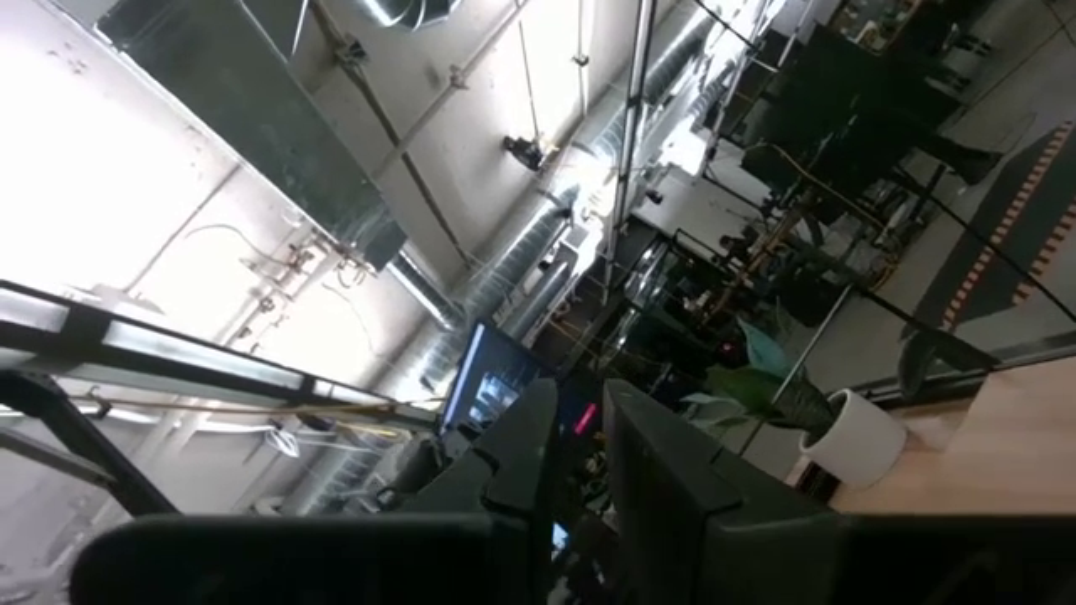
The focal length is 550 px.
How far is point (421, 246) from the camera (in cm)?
405.2
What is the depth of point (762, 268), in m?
4.75
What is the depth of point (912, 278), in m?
3.54
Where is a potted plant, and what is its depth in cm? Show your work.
Location: (853, 437)
Edges: (708, 376), (896, 458)
Apparent span = √((896 − 708)² + (458 − 376)²) = 205 px
Physical span ≈ 22.4 cm
Depth = focal length × physical span / apparent span = 550 × 22.4 / 205 = 60.1 cm
